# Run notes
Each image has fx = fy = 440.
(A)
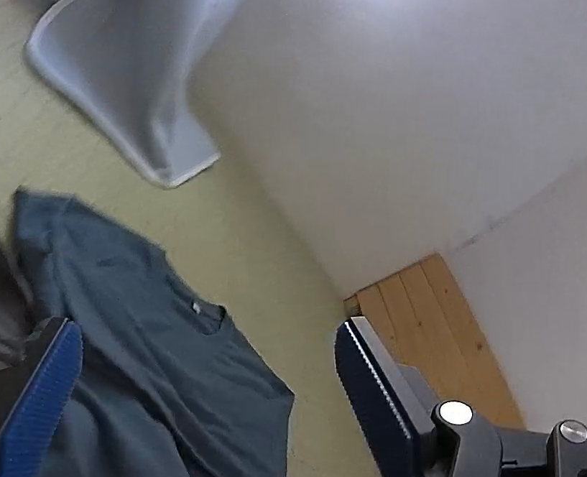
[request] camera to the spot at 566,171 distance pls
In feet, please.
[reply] 5.4
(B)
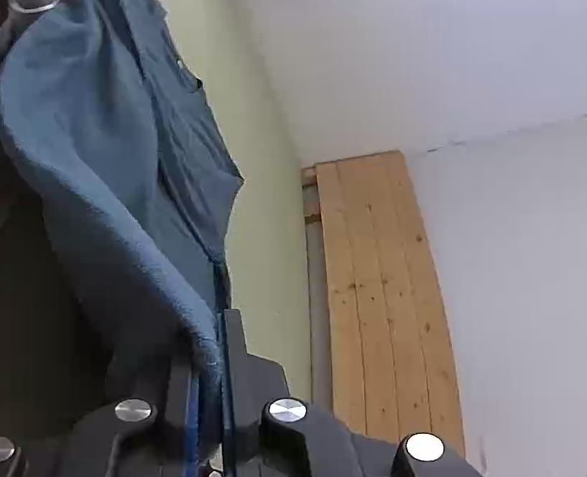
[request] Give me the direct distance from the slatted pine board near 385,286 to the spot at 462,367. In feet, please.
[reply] 1.3
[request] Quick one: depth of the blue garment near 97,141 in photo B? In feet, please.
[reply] 1.1
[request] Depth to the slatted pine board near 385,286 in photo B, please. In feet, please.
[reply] 5.0
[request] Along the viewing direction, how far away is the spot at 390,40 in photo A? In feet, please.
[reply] 4.0
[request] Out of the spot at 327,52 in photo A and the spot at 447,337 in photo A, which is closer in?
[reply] spot at 327,52 in photo A
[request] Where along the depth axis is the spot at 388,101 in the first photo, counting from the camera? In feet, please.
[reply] 4.4
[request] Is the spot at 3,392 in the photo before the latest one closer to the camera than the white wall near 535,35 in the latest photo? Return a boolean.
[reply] true
